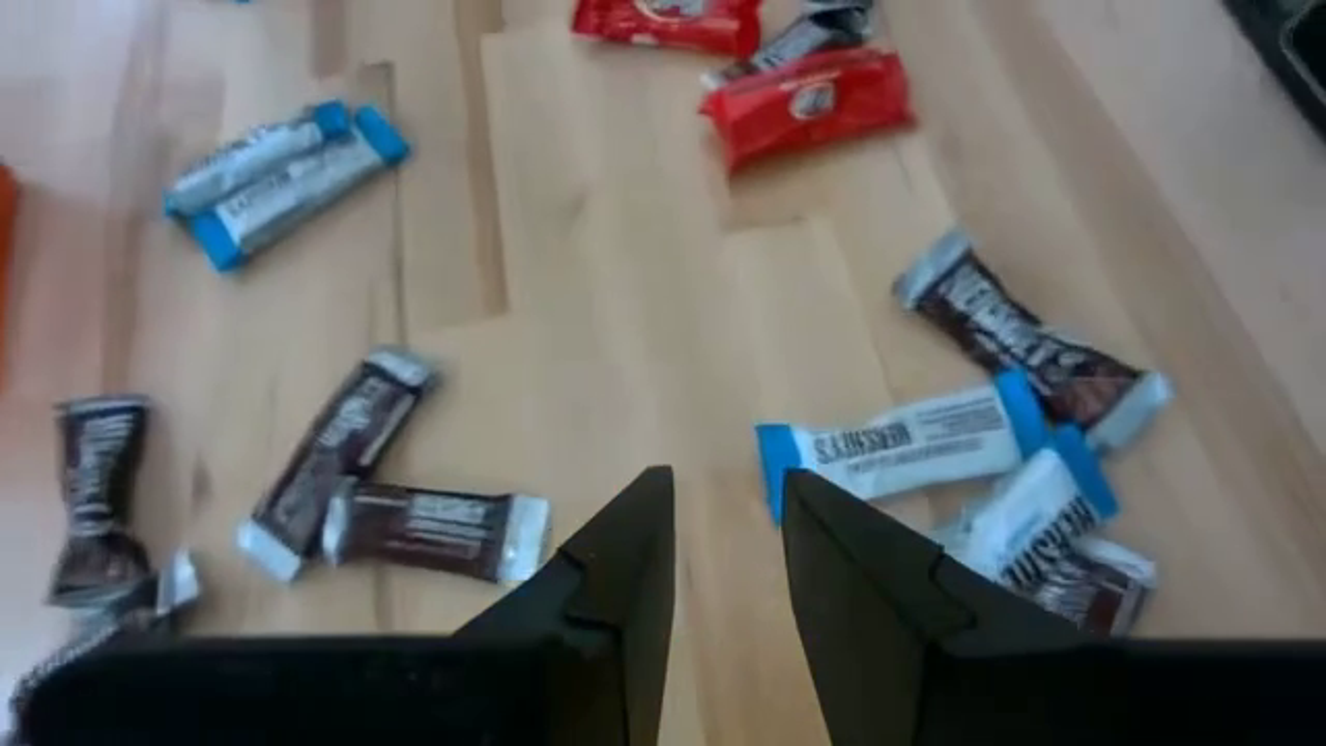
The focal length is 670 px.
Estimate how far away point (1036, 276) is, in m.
0.247
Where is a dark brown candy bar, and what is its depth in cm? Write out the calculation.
Location: (361, 421)
Edge pixels: (260, 564), (409, 352)
Size in pixels = sqrt((409 - 260)^2 + (564 - 352)^2) = 259 px
Physical size ≈ 9.1 cm
Distance = focal length * physical size / size in pixels = 670 * 9.1 / 259 = 23.5 cm
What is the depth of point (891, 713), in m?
0.067
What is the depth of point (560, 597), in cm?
6.4
